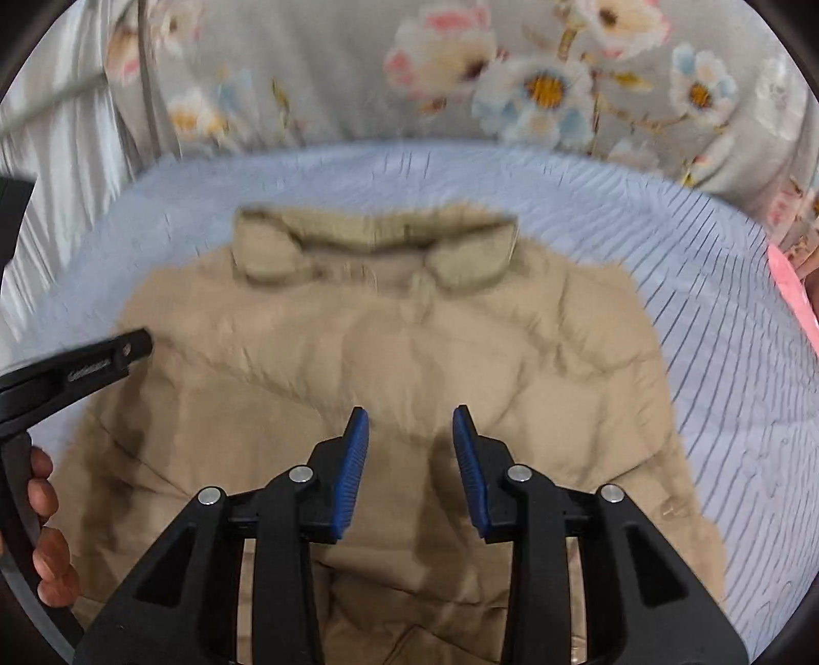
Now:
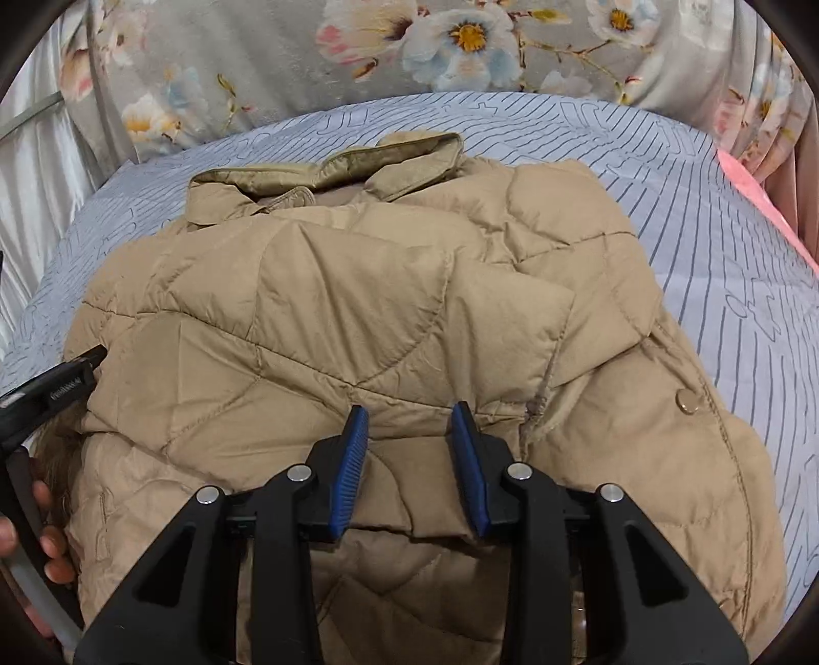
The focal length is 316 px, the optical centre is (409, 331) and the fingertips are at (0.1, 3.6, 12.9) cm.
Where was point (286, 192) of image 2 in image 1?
[341, 253]
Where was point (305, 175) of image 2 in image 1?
[360, 232]
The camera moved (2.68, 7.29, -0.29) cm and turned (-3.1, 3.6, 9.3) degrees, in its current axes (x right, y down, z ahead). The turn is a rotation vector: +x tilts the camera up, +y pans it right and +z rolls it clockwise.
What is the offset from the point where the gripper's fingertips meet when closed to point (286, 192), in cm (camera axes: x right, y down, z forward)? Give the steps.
In image 1: (341, 253)
Lens distortion: too large to triangulate
Depth ≈ 25.5 cm
Right of the camera ≈ -11.3 cm
Down from the camera ≈ -12.9 cm
From the fingertips = (right, down, depth) − fingertips = (-11.3, -12.9, 25.5) − (0.1, 3.6, 12.9) = (-11.4, -16.5, 12.6) cm
Would closing now pinch that exact spot? no
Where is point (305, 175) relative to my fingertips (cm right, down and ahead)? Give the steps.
In image 1: (360, 232)
Lens distortion: too large to triangulate
Depth ≈ 26.6 cm
Right of the camera ≈ -10.0 cm
Down from the camera ≈ -15.1 cm
From the fingertips = (right, down, depth) − fingertips = (-10.0, -15.1, 26.6) − (0.1, 3.6, 12.9) = (-10.1, -18.7, 13.7) cm
Would closing now pinch that exact spot? no
